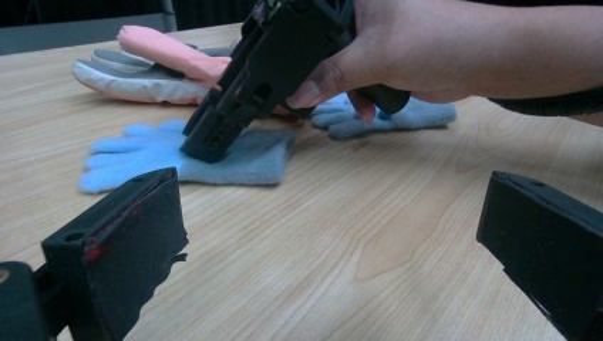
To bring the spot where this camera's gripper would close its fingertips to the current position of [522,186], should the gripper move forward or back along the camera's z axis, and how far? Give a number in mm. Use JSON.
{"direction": "back", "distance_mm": 35}

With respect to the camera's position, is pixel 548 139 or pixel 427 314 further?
pixel 548 139

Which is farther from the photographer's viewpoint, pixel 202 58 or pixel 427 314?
pixel 202 58

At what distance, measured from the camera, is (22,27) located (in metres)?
1.346

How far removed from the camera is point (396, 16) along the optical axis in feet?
0.541

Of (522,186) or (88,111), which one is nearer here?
(522,186)

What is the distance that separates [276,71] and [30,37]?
1.748 metres

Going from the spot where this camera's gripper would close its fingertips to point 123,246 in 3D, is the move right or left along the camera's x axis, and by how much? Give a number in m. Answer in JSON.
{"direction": "left", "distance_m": 0.045}

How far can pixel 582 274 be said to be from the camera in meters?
0.064

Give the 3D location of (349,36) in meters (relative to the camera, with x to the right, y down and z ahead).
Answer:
(0.027, -0.077, 0.176)

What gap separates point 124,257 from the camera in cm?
6.2

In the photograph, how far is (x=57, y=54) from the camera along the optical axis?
0.380m

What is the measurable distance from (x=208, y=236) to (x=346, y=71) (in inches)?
4.67

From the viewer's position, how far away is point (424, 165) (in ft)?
0.748

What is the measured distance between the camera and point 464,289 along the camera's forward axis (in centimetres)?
14.6

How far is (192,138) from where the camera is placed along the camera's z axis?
19.5cm

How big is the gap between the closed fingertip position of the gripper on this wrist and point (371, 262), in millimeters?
63

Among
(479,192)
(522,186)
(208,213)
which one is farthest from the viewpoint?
(479,192)

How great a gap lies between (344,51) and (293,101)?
40mm

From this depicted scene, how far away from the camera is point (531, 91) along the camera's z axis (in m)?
0.180

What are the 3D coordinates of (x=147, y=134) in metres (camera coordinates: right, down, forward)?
(-0.116, -0.027, 0.230)

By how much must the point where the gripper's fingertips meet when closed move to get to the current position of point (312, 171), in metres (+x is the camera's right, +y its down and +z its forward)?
(-0.002, -0.007, 0.101)

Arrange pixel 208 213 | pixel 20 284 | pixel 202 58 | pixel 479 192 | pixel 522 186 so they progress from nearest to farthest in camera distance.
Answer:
pixel 20 284
pixel 522 186
pixel 208 213
pixel 479 192
pixel 202 58

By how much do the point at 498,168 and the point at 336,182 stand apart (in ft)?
0.421

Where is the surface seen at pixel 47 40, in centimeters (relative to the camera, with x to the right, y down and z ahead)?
(-113.4, -58.3, 136.9)

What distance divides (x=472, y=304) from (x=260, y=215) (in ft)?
0.376

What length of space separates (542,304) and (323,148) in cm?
17.8
